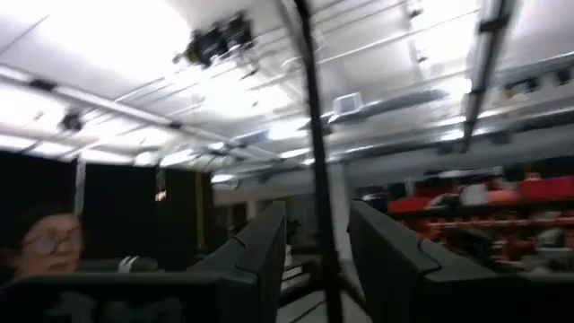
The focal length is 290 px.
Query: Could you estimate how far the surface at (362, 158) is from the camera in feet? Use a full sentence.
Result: The surface at (362, 158) appears at a camera distance of 17.0 ft.
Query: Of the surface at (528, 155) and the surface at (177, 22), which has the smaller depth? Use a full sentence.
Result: Comparing the surface at (528, 155) with the surface at (177, 22), the nearer to the camera is the surface at (177, 22).
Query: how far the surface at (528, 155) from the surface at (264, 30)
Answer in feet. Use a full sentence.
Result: The segment joining the surface at (528, 155) and the surface at (264, 30) has a length of 12.8 ft.
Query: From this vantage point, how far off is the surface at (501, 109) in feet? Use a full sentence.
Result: The depth at the surface at (501, 109) is 12.8 ft.
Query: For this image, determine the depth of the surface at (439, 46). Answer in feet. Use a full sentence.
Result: The z-distance from the camera to the surface at (439, 46) is 10.3 ft.
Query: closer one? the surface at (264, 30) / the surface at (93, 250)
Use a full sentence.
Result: Of the two, the surface at (264, 30) and the surface at (93, 250), the one nearest the camera is the surface at (93, 250).
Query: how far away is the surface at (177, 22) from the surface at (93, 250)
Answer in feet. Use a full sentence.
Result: The surface at (93, 250) and the surface at (177, 22) are 6.6 ft apart.
